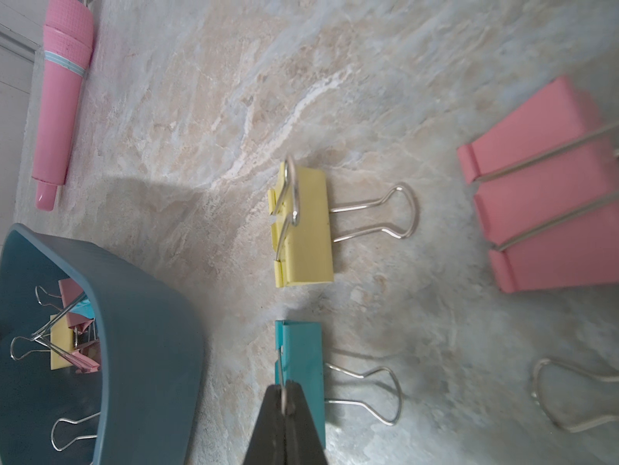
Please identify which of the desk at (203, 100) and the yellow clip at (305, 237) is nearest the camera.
yellow clip
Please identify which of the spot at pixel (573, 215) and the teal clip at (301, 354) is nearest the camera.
spot at pixel (573, 215)
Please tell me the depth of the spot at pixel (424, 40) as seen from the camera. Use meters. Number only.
0.122
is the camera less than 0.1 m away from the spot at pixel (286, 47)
No.
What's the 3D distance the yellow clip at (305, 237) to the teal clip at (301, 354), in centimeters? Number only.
4.9
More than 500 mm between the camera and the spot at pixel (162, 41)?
No.
